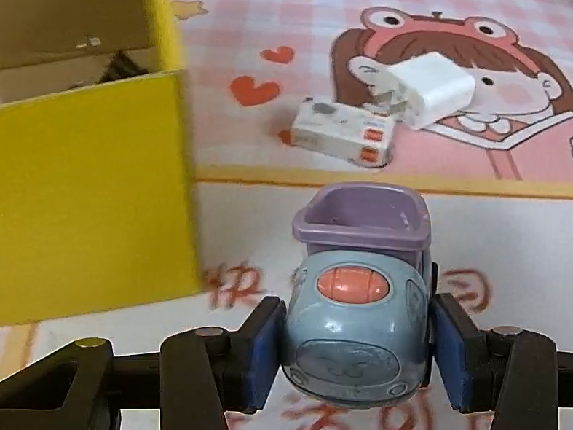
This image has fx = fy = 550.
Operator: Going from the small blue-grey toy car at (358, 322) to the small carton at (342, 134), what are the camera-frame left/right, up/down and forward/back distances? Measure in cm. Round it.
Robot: 1 cm to the left, 6 cm up and 18 cm forward
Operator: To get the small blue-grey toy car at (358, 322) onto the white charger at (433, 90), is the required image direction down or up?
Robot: up
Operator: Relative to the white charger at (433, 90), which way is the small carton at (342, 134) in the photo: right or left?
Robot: left
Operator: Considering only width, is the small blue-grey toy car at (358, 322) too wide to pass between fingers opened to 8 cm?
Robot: no
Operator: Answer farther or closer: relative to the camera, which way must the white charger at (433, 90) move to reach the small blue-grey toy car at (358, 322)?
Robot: closer
